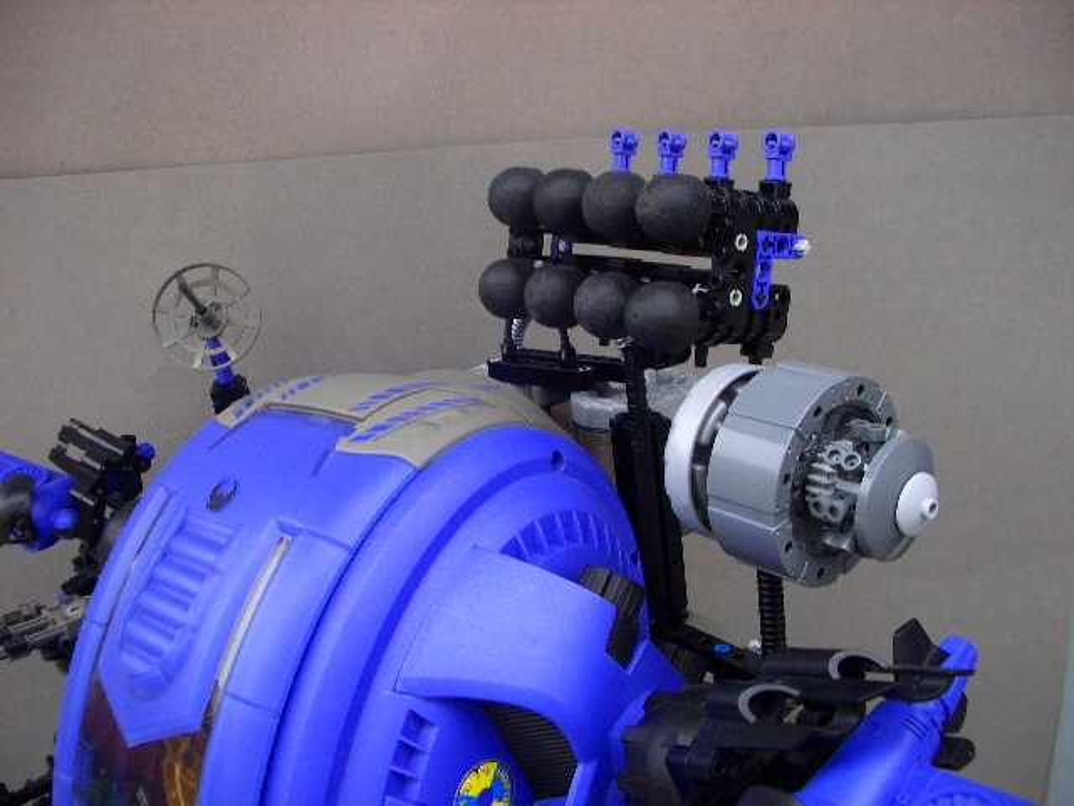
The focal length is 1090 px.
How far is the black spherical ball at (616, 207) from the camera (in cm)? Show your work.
Opposite edges: (613, 170), (613, 244)
Actual size ≈ 2.3 cm
Size in the image = 244 − 170 = 74 px
Depth = focal length × actual size / size in the image = 1090 × 2.3 / 74 = 33.9 cm
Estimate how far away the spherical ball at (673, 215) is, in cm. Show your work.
Opposite edges: (635, 211), (711, 211)
Actual size ≈ 2.3 cm
Size in the image = 711 − 635 = 76 px
Depth = focal length × actual size / size in the image = 1090 × 2.3 / 76 = 33.0 cm
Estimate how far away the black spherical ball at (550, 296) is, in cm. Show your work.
Opposite edges: (555, 263), (555, 329)
Actual size ≈ 2.2 cm
Size in the image = 329 − 263 = 66 px
Depth = focal length × actual size / size in the image = 1090 × 2.2 / 66 = 36.3 cm
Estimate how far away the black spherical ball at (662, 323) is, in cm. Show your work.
Opposite edges: (624, 318), (699, 318)
Actual size ≈ 2.3 cm
Size in the image = 699 − 624 = 75 px
Depth = focal length × actual size / size in the image = 1090 × 2.3 / 75 = 33.4 cm
